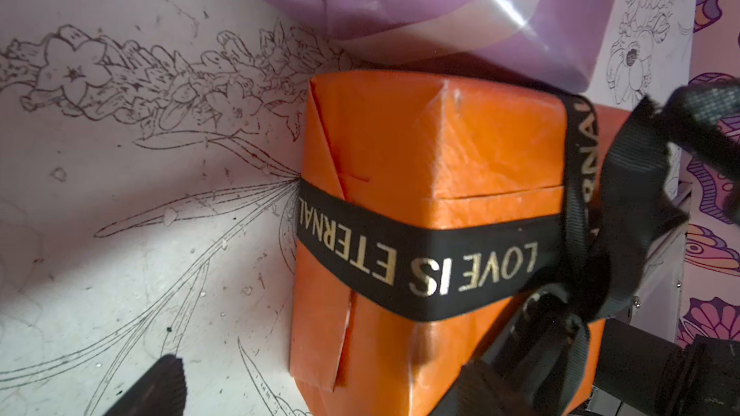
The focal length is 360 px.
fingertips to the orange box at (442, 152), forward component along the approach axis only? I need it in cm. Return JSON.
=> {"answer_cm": 2.8}
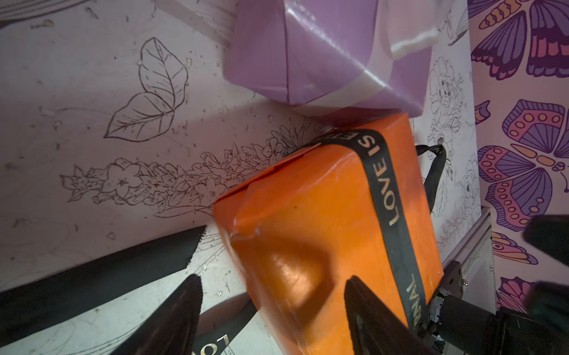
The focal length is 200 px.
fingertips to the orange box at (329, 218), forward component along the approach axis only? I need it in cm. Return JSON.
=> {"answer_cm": 1.8}
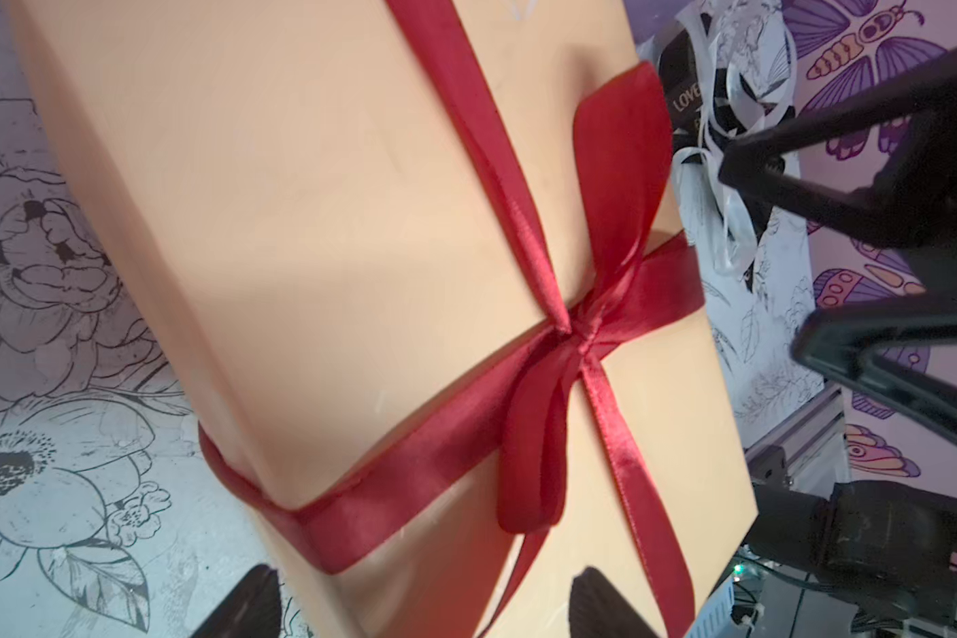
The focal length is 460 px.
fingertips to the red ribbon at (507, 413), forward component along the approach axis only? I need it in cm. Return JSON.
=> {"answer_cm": 3.6}
